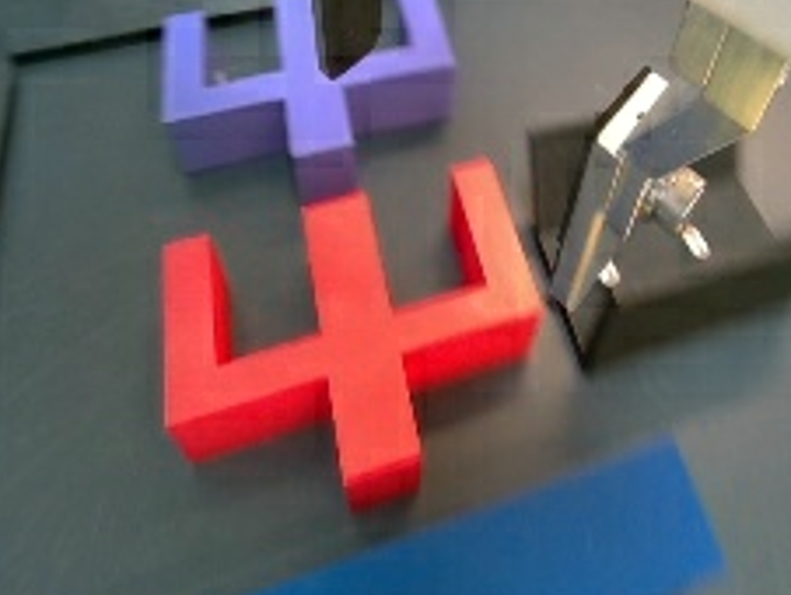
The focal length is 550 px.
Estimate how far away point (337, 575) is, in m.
0.180
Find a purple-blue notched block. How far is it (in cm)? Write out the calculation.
Location: (295, 110)
Edge pixels: (166, 123), (452, 69)
Size in pixels = √((452 − 166)² + (123 − 69)²) = 291 px
Physical size ≈ 15.2 cm
Depth = focal length × physical size / size in pixels = 550 × 15.2 / 291 = 28.7 cm
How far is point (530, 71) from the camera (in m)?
0.345
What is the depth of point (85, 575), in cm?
21.2
